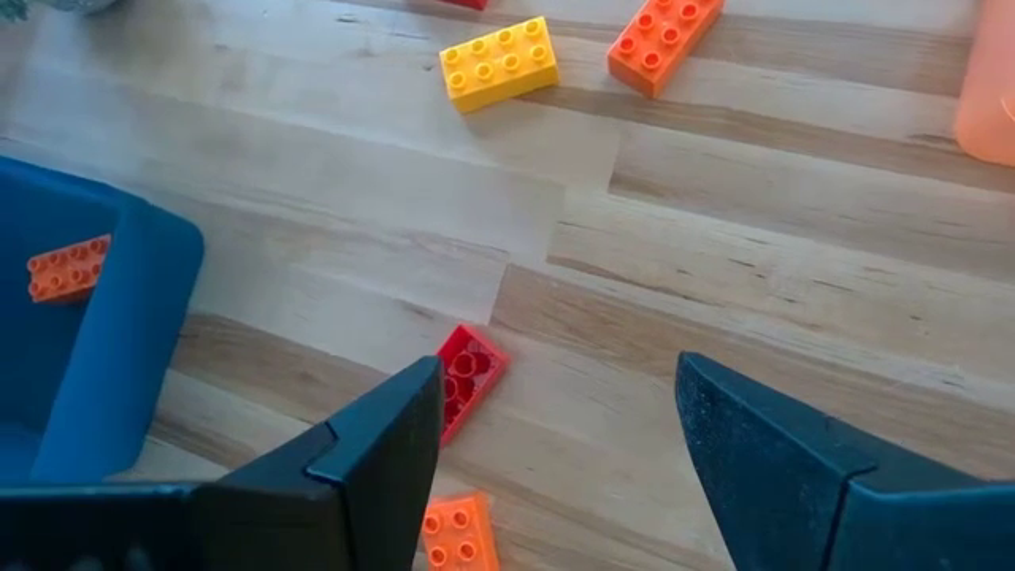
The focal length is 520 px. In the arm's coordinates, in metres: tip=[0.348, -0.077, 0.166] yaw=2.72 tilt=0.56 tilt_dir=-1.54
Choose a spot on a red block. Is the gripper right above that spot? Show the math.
Red block: pixel (473, 359)
Going straight down, the gripper lands at: (625, 364)
Error right in the image ≈ -0.078 m
Error up in the image ≈ 0.003 m
Image right, in the arm's axes = (cos(yaw), sin(yaw)) = (cos(2.72), sin(2.72)) = (-0.912, 0.409)
Image up, in the arm's axes = (-sin(yaw), cos(yaw)) = (-0.409, -0.912)
Move = error right × image right + error up × image up = -0.078 × (-0.912, 0.409) + 0.003 × (-0.409, -0.912) = (0.070, -0.035) m
Goal = tip + move = (0.348, -0.077) + (0.070, -0.035) = (0.418, -0.112) m
Distance to move = √(0.070² + (-0.035)²) = 0.078 m
Lined up (within 0.02 m)? 0.078 ≥ 0.02, so no
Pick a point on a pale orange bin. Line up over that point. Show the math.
Pale orange bin: pixel (985, 124)
Going straight down, the gripper lands at: (625, 364)
Error right in the image ≈ 0.166 m
Error up in the image ≈ 0.109 m
Image right, in the arm's axes = (cos(yaw), sin(yaw)) = (cos(2.72), sin(2.72)) = (-0.912, 0.409)
Image up, in the arm's axes = (-sin(yaw), cos(yaw)) = (-0.409, -0.912)
Move = error right × image right + error up × image up = 0.166 × (-0.912, 0.409) + 0.109 × (-0.409, -0.912) = (-0.196, -0.032) m
Goal = tip + move = (0.348, -0.077) + (-0.196, -0.032) = (0.152, -0.109) m
Distance to move = √((-0.196)² + (-0.032)²) = 0.199 m
Lined up before the move (within 0.02 m)? 0.199 ≥ 0.02, so no
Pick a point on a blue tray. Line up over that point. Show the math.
Blue tray: pixel (86, 351)
Going straight down, the gripper lands at: (625, 364)
Error right in the image ≈ -0.281 m
Error up in the image ≈ 0.006 m
Image right, in the arm's axes = (cos(yaw), sin(yaw)) = (cos(2.72), sin(2.72)) = (-0.912, 0.409)
Image up, in the arm's axes = (-sin(yaw), cos(yaw)) = (-0.409, -0.912)
Move = error right × image right + error up × image up = -0.281 × (-0.912, 0.409) + 0.006 × (-0.409, -0.912) = (0.254, -0.120) m
Goal = tip + move = (0.348, -0.077) + (0.254, -0.120) = (0.602, -0.197) m
Distance to move = √(0.254² + (-0.120)²) = 0.281 m
Lined up before the move (within 0.02 m)? 0.281 ≥ 0.02, so no
